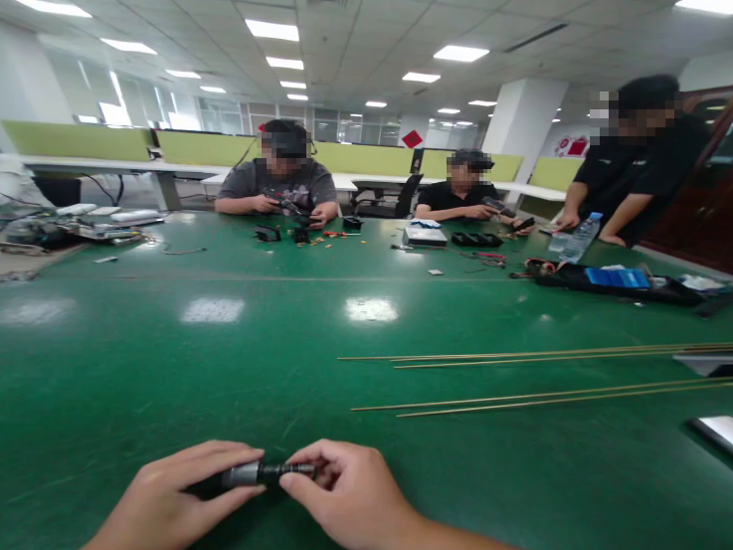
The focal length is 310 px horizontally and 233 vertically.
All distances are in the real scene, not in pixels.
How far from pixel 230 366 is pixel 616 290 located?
101.9 cm

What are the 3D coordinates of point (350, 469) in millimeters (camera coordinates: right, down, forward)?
(-15, 238, 276)

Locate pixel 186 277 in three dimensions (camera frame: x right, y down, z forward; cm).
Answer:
(-47.2, 0.8, 79.9)

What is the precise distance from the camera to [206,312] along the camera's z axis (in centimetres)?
63.6

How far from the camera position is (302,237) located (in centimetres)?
115.1

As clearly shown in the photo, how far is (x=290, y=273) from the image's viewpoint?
0.865 metres

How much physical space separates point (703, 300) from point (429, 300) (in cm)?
79.4

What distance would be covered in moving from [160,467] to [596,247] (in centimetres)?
176.4

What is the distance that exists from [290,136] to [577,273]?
145.6cm

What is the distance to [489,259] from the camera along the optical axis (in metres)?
1.080

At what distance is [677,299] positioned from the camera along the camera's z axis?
871mm

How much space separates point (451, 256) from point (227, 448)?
94.6cm

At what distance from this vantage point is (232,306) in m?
0.666

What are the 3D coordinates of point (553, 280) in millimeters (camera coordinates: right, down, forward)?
(545, 23, 913)

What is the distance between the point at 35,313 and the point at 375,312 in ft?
2.255

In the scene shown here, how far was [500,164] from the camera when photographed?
153.51 inches

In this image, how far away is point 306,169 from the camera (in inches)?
60.17

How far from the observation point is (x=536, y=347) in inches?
23.76
